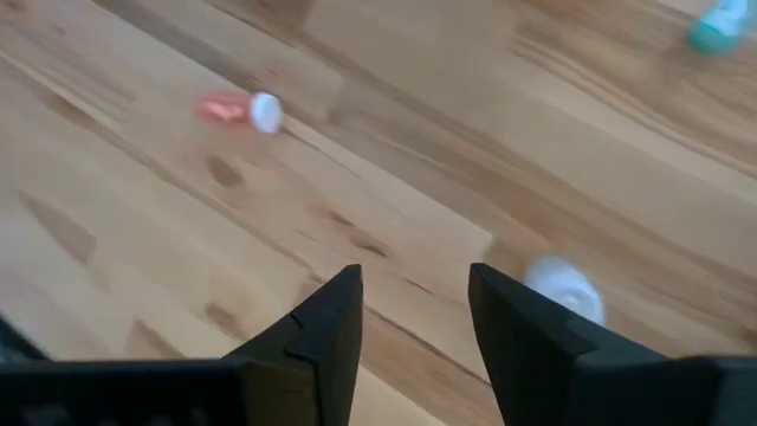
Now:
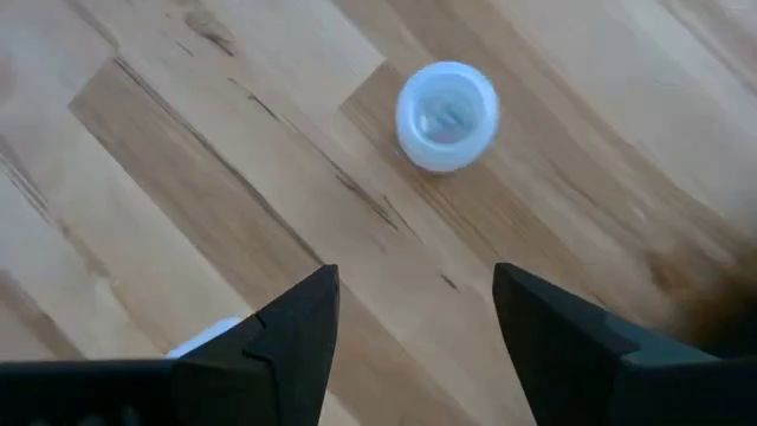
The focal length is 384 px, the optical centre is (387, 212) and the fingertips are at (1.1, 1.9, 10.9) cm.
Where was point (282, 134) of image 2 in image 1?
[435, 301]
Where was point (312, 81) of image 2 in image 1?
[447, 261]
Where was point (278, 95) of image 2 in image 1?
[425, 275]
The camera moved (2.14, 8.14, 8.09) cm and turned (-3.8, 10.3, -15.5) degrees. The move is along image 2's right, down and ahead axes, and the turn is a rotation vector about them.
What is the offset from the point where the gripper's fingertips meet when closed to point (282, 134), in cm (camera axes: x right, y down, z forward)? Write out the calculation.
In image 1: (435, 301)
Lens distortion: small
Corrected for the turn = (435, 301) rotated by (3.8, -10.3, 15.5) degrees = (345, 275)
Parallax in y = 275 - 134 = 141 px
Pixels from centre = 275 - 212 = 63 px
Depth = (focal length * move down - pixels from centre * move ahead) / parallax = (384 * 8.14 - 63 * 8.09) / 141 = (3125.76 - 509.67) / 141 = 2616.09 / 141 = 18.6 cm
Right of the camera = (x - centre x) * depth / focal length = (282 - 387) * 18.6 / 384 = -5.1 cm
Down from the camera = (y - centre y) * depth / focal length = (134 - 212) * 18.6 / 384 = -3.8 cm
From the fingertips = (right, down, depth) - fingertips = (-5.1, -3.8, 18.6) - (1.1, 1.9, 10.9) = (-6.2, -5.7, 7.7) cm
Would closing now pinch that exact spot? no
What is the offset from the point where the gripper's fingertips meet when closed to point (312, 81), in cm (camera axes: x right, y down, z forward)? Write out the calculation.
In image 1: (447, 261)
Lens distortion: small
Corrected for the turn = (447, 261) rotated by (3.8, -10.3, 15.5) degrees = (367, 240)
Parallax in y = 240 - 81 = 159 px
Pixels from centre = 240 - 212 = 28 px
Depth = (focal length * move down - pixels from centre * move ahead) / parallax = (384 * 8.14 - 28 * 8.09) / 159 = (3125.76 - 226.52) / 159 = 2899.24 / 159 = 18.2 cm
Right of the camera = (x - centre x) * depth / focal length = (312 - 387) * 18.2 / 384 = -3.6 cm
Down from the camera = (y - centre y) * depth / focal length = (81 - 212) * 18.2 / 384 = -6.2 cm
From the fingertips = (right, down, depth) - fingertips = (-3.6, -6.2, 18.2) - (1.1, 1.9, 10.9) = (-4.7, -8.1, 7.3) cm
Would closing now pinch that exact spot? no
